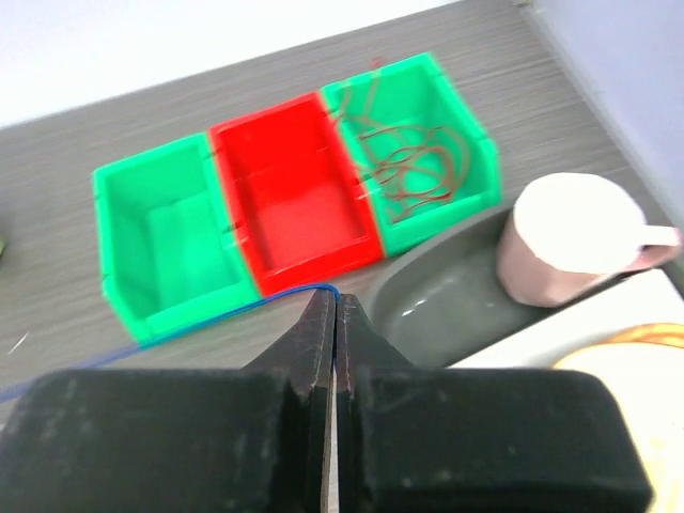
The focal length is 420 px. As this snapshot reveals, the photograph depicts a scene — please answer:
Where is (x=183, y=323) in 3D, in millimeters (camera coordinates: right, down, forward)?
(-146, 61, 379)

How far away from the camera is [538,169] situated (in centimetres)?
44.7

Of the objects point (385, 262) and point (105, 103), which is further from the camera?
point (105, 103)

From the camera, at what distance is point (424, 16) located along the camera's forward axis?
57.2 centimetres

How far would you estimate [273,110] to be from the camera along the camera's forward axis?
16.57 inches

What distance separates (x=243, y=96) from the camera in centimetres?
54.6

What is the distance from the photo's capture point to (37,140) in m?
0.556

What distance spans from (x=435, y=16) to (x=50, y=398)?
2.140ft

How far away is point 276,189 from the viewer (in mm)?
472

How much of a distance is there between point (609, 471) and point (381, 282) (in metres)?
0.315

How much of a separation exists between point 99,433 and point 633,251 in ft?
1.063

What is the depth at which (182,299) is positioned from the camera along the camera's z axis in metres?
0.426

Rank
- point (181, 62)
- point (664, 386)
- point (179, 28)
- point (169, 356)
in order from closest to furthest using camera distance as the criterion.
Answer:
point (664, 386), point (169, 356), point (179, 28), point (181, 62)

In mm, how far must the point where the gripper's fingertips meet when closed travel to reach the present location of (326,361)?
64

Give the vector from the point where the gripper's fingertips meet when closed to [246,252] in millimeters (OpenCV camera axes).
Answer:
(-81, -21, 213)

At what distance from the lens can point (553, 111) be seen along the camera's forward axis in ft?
1.567

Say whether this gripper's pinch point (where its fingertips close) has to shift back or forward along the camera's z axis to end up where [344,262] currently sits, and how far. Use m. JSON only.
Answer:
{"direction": "forward", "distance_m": 0.239}

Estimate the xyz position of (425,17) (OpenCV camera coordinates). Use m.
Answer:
(0.113, -0.327, 0.571)

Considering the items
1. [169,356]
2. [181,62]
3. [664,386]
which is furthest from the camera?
[181,62]

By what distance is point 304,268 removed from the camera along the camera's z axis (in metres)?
0.383

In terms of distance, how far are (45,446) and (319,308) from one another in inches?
3.75

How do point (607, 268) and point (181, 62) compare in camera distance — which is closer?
point (607, 268)

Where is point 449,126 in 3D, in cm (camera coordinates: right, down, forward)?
(10.6, -13.0, 42.0)

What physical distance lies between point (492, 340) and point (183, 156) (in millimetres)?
350

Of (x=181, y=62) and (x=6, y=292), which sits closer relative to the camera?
(x=6, y=292)

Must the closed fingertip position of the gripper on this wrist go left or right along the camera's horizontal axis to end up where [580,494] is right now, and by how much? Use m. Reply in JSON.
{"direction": "right", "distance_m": 0.019}

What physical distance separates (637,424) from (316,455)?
294 millimetres
